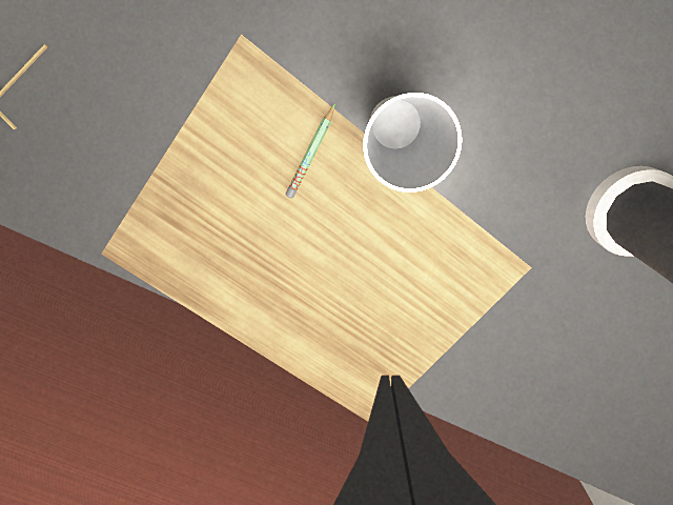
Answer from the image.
> the hex key at (17, 76) or the point at (582, 355) nearer to camera
A. the point at (582, 355)
B. the hex key at (17, 76)
B
> Depth estimate for the pencil at (310, 154), please.
A. 80.9 cm
B. 15.6 cm
C. 46.7 cm
D. 26.9 cm
C
> Could you estimate how far the cup at (411, 141) is from the camera?
A. 28.8 cm
B. 75.6 cm
C. 46.6 cm
D. 17.7 cm
C
